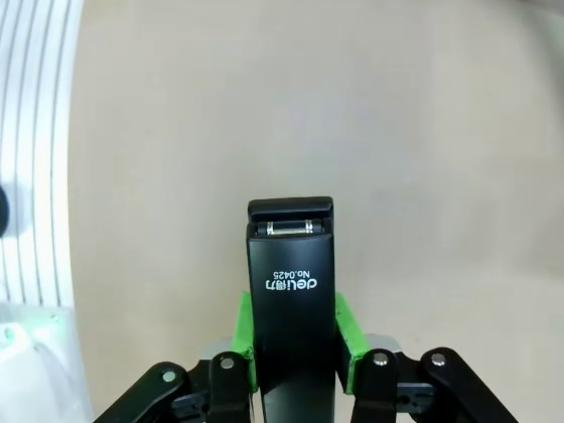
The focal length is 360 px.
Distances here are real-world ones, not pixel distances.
What's the length of the vector from the point at (x=368, y=34) to the point at (x=547, y=421)?
44.1 cm.
Tell me which of the point at (x=241, y=401) and the point at (x=368, y=34) is more distant from the lens.
The point at (x=368, y=34).
between the point at (x=319, y=288) and the point at (x=415, y=57) which is further from camera
The point at (x=415, y=57).
